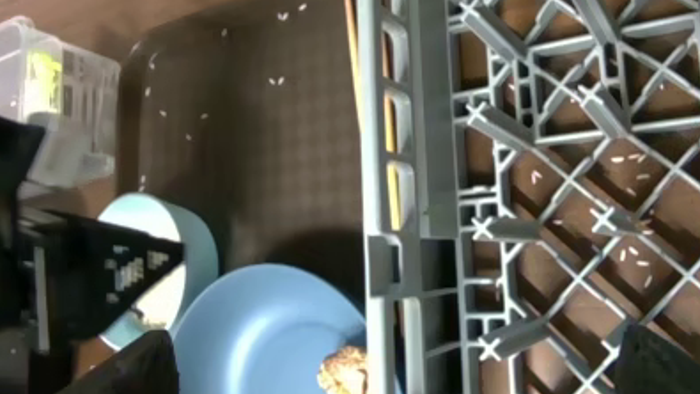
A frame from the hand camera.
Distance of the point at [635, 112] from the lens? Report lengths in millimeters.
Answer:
295
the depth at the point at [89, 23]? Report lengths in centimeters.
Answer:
60.8
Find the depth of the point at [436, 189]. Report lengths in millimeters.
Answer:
328
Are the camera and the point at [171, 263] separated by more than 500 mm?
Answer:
No.
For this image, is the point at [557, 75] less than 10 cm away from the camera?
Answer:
No.
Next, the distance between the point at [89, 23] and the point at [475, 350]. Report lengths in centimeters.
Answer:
51.2
